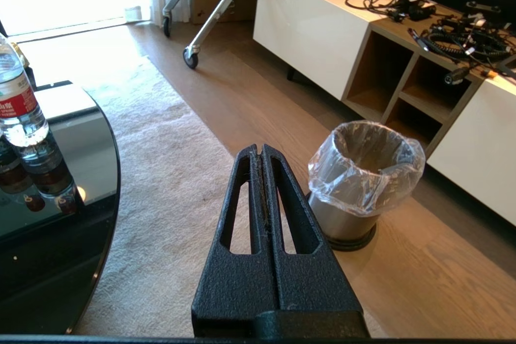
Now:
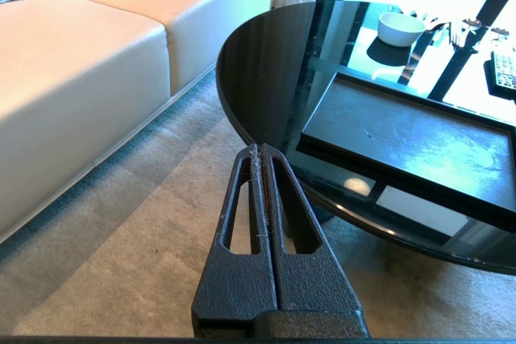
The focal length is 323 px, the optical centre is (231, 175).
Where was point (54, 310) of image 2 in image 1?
out of view
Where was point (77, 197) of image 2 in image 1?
out of view
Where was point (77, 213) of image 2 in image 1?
out of view
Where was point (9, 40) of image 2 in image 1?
out of view
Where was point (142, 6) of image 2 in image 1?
out of view
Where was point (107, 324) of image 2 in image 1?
out of view
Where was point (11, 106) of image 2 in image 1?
out of view
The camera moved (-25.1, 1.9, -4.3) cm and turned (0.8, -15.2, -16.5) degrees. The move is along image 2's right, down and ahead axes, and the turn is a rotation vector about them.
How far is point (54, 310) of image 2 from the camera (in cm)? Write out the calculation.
Same point in image 1: out of view, so can't triangulate
Depth by eye ≈ 76.8 cm
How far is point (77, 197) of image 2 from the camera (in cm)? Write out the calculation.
Same point in image 1: out of view, so can't triangulate
Depth by eye ≈ 99.7 cm
